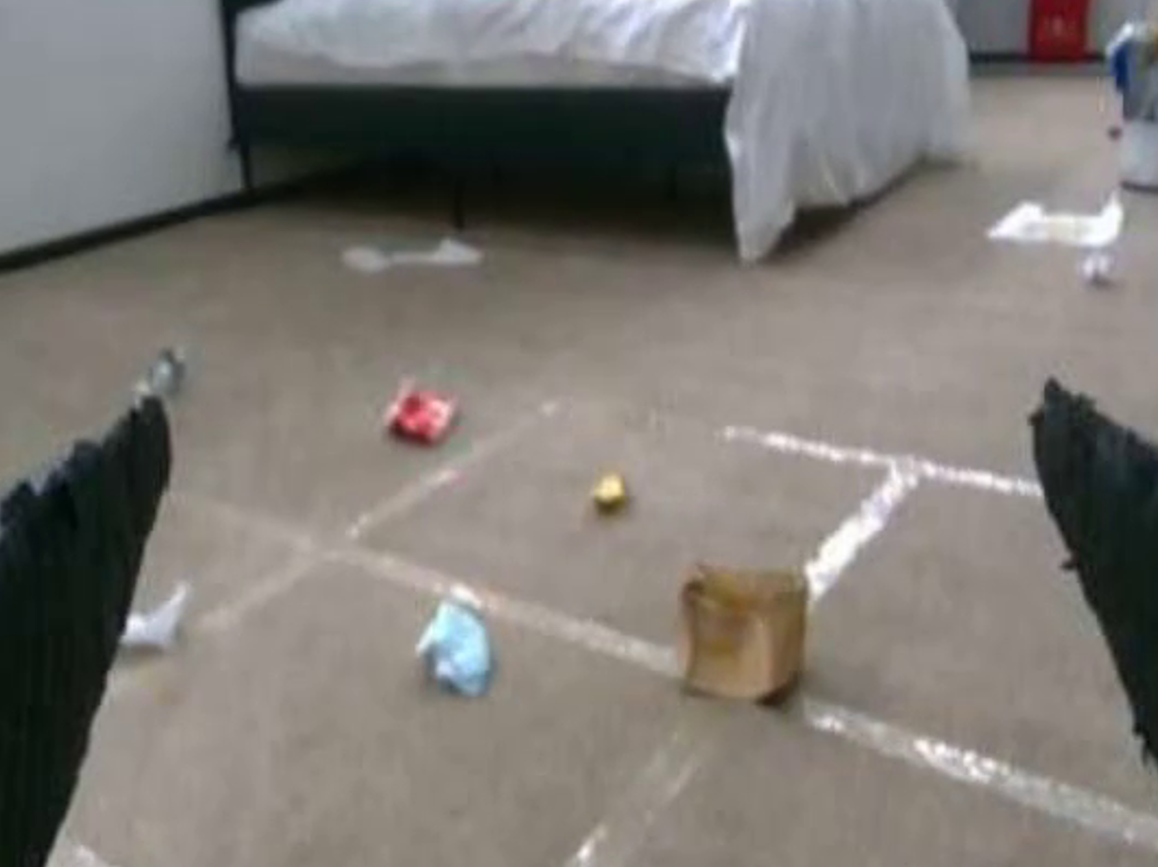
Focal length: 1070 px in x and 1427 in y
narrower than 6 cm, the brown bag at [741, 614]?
no
